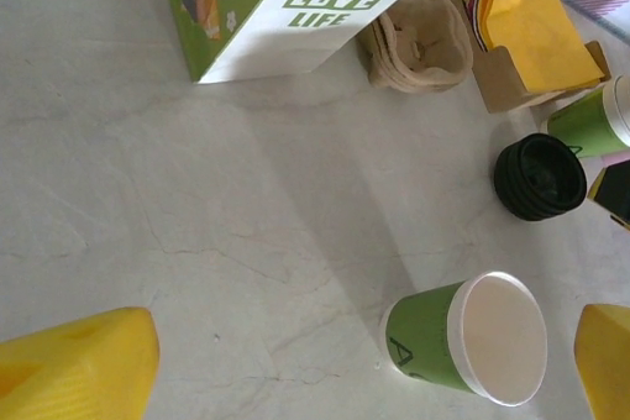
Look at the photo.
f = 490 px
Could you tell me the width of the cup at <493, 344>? 8.1 centimeters.
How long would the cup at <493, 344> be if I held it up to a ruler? 12.3 centimeters.
